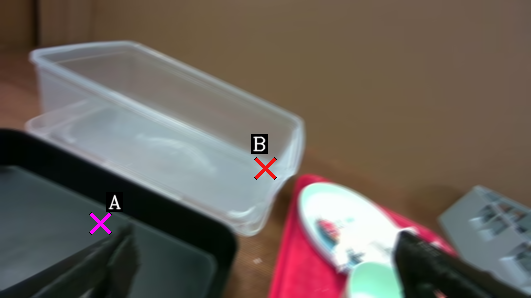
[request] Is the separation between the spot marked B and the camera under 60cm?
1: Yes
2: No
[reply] 1
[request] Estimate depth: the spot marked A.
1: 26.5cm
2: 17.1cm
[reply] 1
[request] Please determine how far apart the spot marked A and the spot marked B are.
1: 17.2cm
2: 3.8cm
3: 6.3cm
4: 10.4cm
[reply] 1
